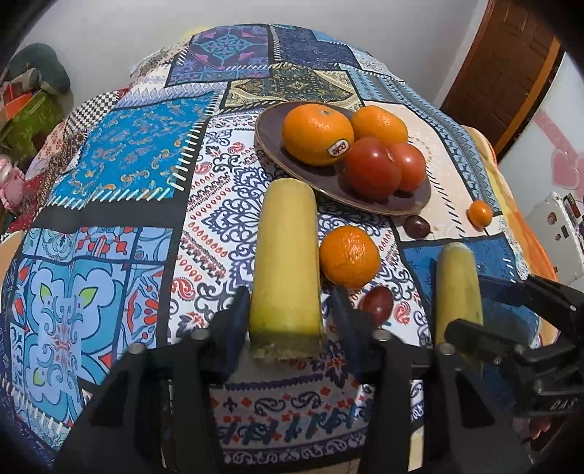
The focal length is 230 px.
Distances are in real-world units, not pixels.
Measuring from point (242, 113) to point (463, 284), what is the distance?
0.890 feet

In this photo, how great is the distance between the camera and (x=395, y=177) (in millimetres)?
158

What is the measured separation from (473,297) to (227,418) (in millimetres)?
162

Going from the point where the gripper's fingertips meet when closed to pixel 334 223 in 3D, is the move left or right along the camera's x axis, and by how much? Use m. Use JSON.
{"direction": "right", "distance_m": 0.031}

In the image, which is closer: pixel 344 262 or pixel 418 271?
pixel 344 262

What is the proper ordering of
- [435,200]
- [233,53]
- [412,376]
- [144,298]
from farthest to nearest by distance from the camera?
[233,53], [435,200], [144,298], [412,376]

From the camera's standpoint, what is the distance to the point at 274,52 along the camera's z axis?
35.1 cm

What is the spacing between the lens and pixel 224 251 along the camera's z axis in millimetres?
138

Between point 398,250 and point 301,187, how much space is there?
92mm

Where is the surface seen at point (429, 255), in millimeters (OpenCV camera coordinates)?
(119, 17, 169)

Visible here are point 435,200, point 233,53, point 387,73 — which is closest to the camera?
point 435,200

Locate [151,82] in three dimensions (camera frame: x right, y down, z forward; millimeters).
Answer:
(-268, -289, 286)

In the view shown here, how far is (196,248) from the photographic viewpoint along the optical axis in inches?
5.33

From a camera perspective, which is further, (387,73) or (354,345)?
(387,73)

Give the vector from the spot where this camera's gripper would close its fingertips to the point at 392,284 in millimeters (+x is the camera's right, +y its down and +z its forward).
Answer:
(69, 0, 12)

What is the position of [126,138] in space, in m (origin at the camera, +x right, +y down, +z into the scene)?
(-0.205, -0.119, 0.200)

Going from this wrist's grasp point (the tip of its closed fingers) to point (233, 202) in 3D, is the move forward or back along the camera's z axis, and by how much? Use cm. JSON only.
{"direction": "forward", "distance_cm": 3.3}

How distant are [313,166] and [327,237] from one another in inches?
3.45

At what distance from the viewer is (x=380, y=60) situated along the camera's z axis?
120.0 centimetres

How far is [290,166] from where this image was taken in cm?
17.1

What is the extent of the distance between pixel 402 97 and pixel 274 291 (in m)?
0.48

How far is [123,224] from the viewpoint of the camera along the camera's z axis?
0.14 m

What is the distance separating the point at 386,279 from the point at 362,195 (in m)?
0.07

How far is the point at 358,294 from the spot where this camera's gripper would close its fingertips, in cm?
4.1

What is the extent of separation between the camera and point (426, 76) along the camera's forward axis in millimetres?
1353

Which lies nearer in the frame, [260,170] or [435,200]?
[260,170]

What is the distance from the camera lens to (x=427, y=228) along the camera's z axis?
172 millimetres
